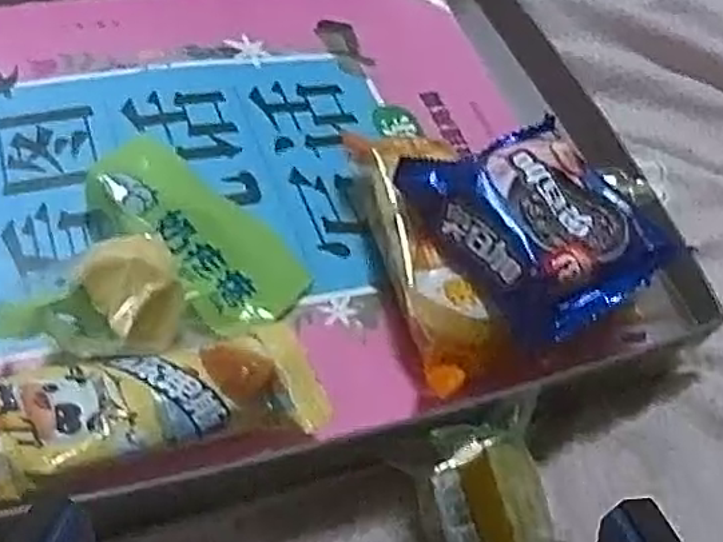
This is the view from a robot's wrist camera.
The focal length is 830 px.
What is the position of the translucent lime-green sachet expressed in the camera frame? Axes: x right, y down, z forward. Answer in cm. (-4.9, -1.8, 25.3)
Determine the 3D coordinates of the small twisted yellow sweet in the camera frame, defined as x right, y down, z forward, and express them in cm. (-6.0, 0.1, 21.5)
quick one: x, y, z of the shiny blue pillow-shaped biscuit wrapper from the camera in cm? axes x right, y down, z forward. (5.6, -1.7, 23.7)
